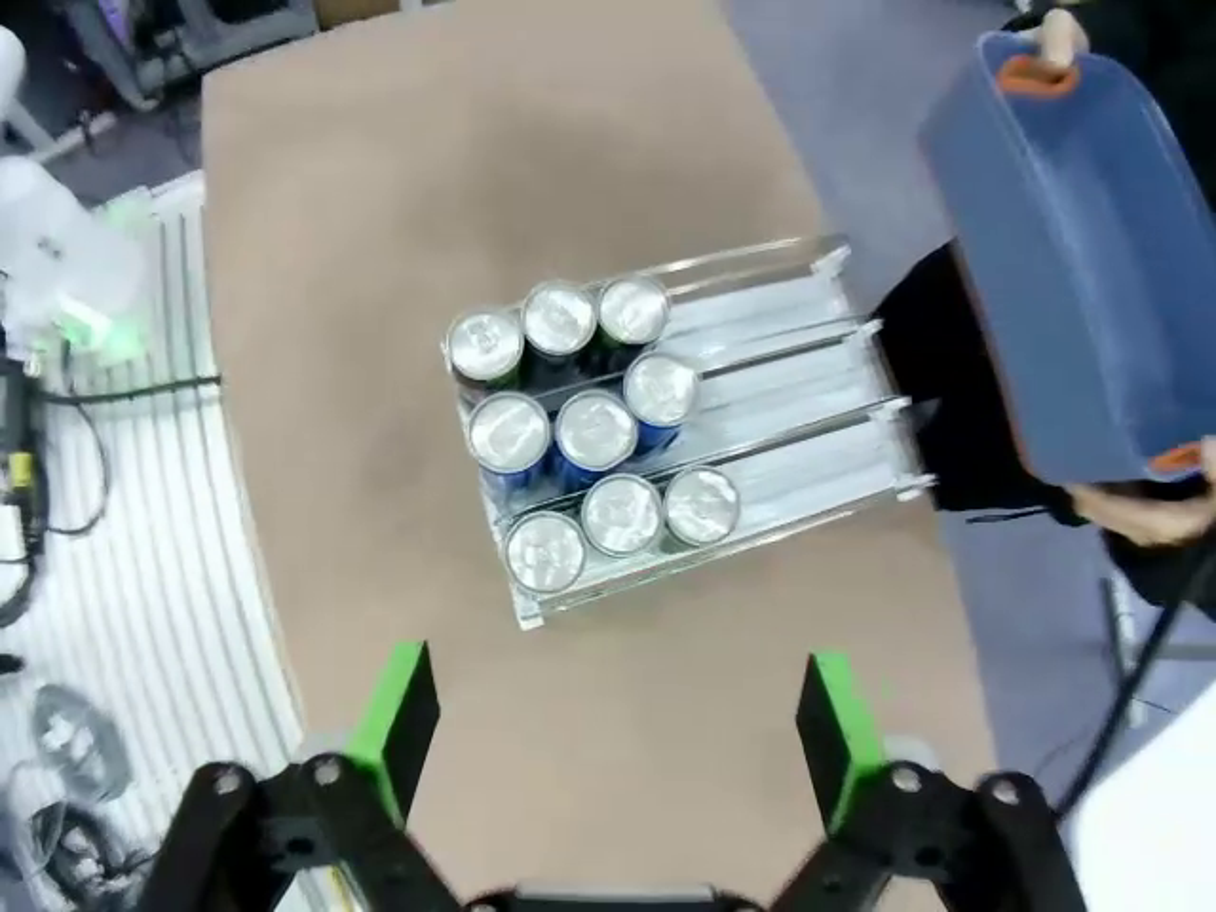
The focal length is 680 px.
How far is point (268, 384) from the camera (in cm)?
54.5
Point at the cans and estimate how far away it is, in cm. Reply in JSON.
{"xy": [580, 434], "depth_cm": 42.7}
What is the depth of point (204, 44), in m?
1.307
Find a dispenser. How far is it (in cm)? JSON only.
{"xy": [806, 361], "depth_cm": 60.3}
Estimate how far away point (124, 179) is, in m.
1.385
